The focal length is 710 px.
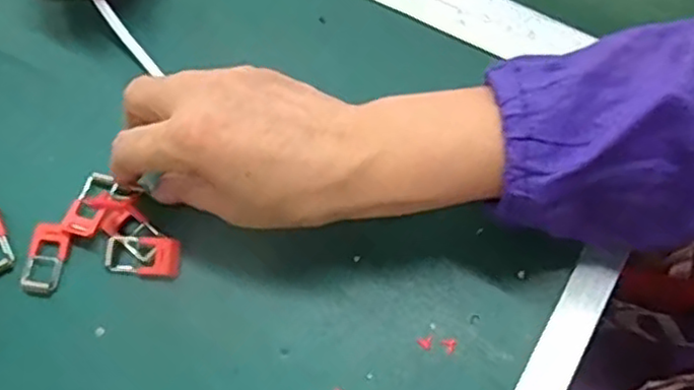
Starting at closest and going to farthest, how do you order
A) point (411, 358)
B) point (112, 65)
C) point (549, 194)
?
point (549, 194), point (411, 358), point (112, 65)

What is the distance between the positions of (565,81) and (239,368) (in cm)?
19.5

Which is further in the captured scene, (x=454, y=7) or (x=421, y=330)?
(x=454, y=7)

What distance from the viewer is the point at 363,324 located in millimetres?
338

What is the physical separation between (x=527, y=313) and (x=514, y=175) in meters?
0.084

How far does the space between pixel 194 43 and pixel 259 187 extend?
145 mm

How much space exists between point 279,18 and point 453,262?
6.91 inches

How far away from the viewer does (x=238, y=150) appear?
11.54 inches

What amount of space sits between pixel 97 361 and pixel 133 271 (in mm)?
45

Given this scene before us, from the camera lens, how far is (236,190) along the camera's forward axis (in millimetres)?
298

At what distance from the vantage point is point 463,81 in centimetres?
39.1

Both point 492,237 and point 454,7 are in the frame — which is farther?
point 454,7

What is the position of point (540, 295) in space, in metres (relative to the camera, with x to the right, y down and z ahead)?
(0.093, 0.048, 0.341)

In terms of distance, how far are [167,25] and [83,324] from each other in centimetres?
17.6

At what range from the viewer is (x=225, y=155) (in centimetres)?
29.2

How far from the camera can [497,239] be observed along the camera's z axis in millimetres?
351

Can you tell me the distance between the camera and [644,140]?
27.7cm

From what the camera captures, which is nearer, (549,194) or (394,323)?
(549,194)

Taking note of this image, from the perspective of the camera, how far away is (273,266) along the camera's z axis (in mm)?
350

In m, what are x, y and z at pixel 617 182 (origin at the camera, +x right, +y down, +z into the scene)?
(0.111, -0.005, 0.290)

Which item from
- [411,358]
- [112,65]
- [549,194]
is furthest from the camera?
[112,65]

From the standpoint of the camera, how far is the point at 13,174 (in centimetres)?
37.2

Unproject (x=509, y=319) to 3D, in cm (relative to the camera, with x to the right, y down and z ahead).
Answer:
(7.8, 5.9, 33.7)
